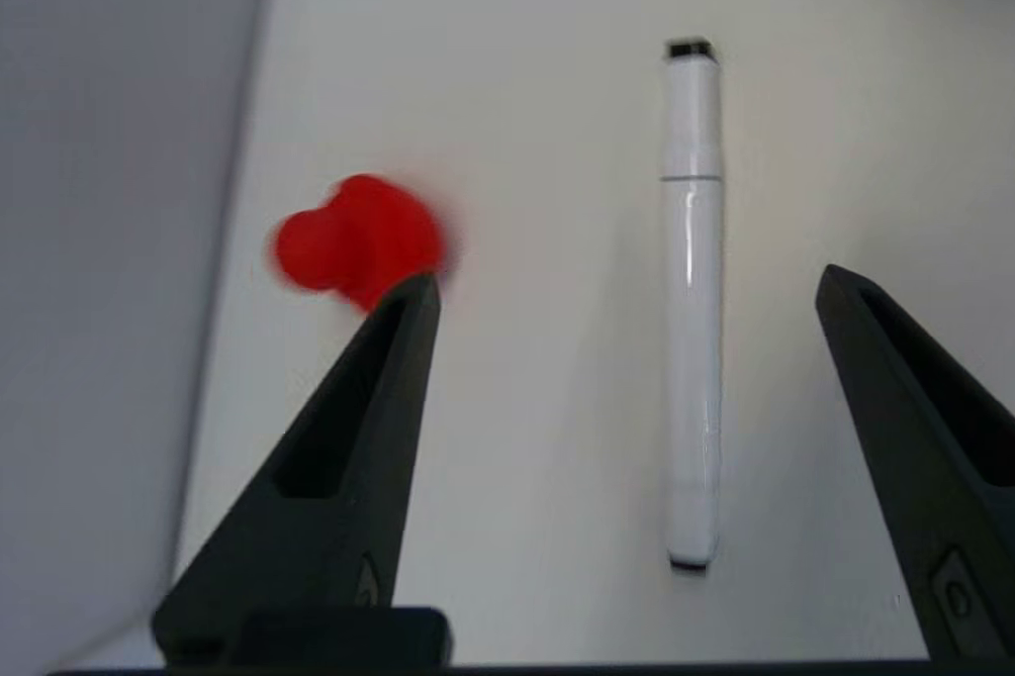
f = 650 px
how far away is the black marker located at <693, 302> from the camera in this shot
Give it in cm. Approx. 20.4 centimetres
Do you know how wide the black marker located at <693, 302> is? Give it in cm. Approx. 1.7 centimetres
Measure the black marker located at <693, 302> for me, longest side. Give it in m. Approx. 0.168 metres
